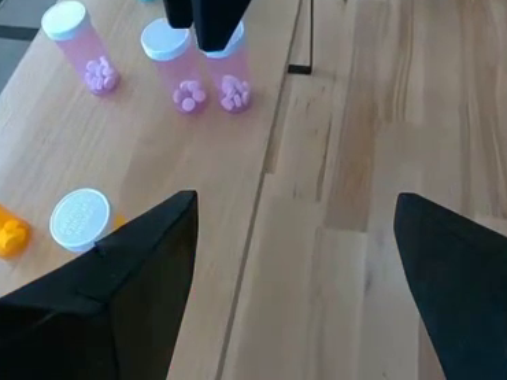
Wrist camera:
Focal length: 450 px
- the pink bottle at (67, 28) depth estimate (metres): 0.256
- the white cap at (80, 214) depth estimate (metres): 0.188
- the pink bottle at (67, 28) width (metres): 0.023
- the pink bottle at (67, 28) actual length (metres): 0.064
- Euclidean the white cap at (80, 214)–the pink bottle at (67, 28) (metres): 0.123
